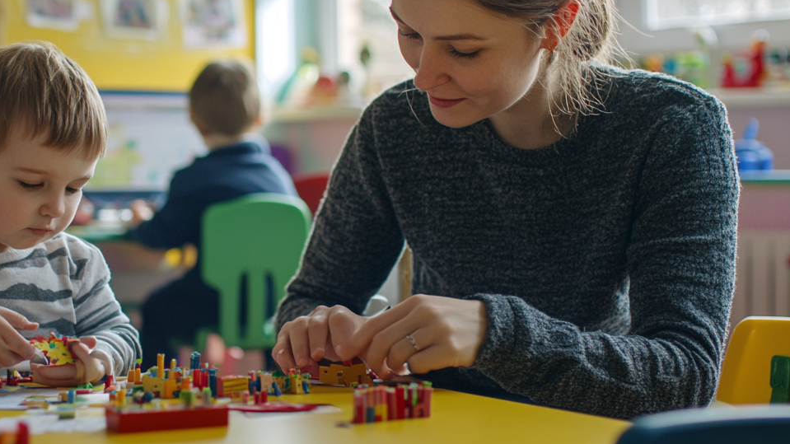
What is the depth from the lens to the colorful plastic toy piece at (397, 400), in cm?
80.7
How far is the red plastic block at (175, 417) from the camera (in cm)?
75.5
